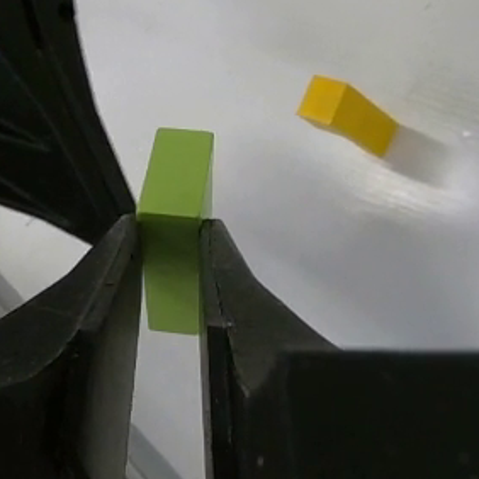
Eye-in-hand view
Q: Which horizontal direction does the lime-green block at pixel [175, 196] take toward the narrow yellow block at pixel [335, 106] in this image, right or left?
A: Right.
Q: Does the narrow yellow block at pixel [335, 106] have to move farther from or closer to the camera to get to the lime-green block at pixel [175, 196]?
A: Closer.
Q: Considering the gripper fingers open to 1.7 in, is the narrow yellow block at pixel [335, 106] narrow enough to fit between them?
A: Yes.
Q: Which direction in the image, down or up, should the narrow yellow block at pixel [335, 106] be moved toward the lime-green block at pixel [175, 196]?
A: Down.
